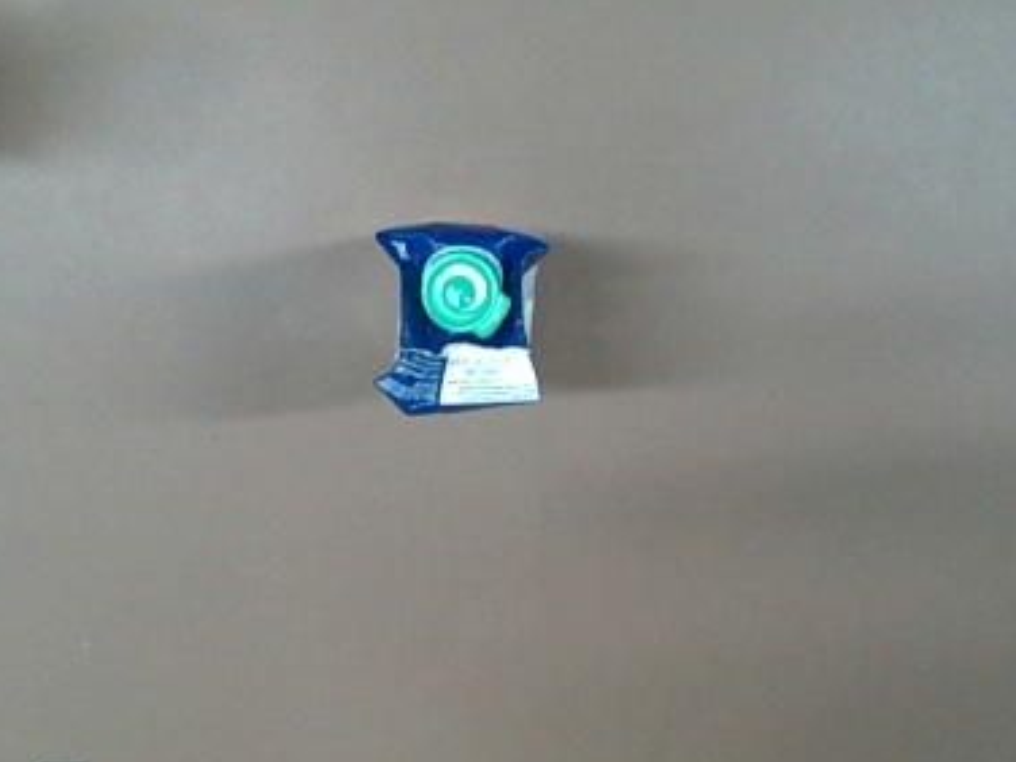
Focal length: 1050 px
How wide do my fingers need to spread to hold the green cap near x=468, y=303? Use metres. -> approximately 0.031 m
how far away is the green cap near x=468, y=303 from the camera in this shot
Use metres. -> approximately 0.405 m
